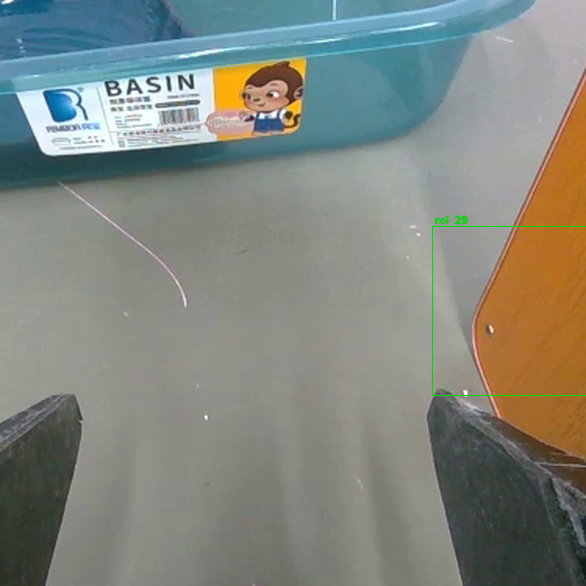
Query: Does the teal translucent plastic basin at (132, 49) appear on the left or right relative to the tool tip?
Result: left
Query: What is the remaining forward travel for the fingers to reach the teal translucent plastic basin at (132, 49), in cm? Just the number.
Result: 15.9
